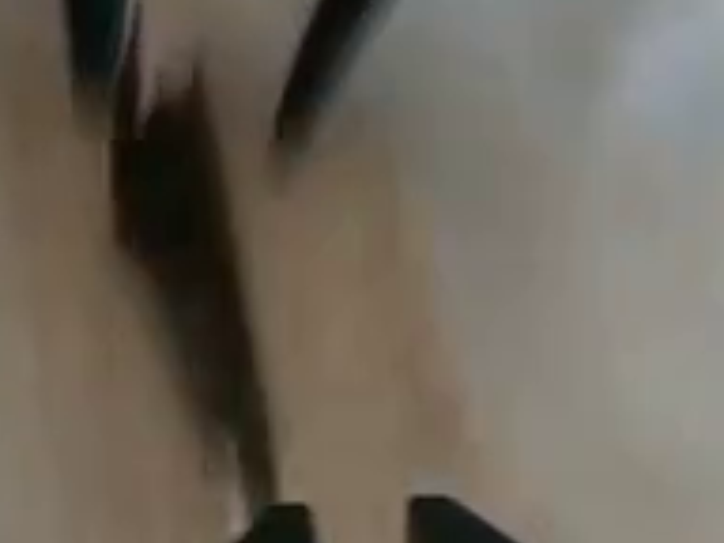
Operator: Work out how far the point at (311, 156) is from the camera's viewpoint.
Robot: 20.5 cm
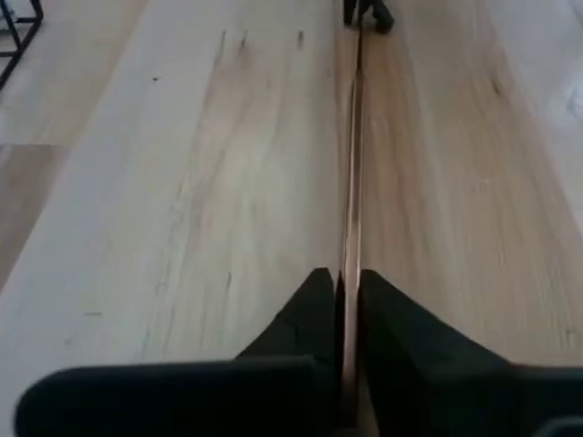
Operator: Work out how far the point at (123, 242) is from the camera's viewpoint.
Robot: 12.6 cm
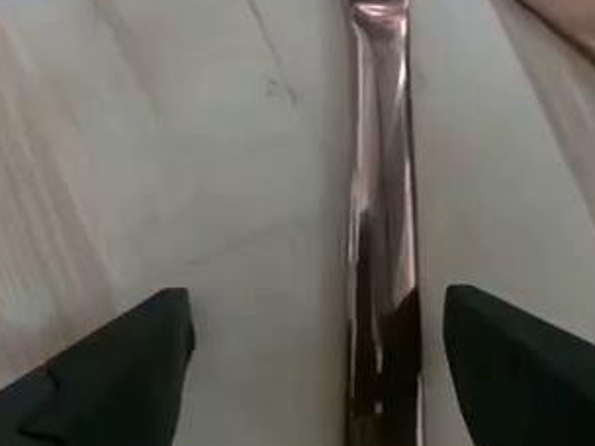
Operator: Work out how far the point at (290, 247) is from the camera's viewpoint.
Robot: 10.4 cm
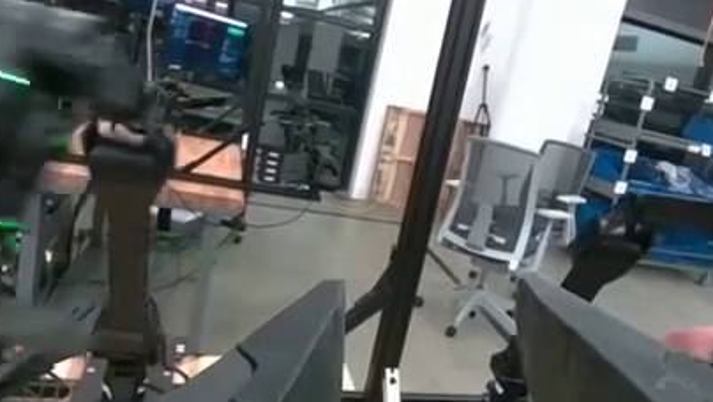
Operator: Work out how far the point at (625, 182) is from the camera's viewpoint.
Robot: 511.6 cm
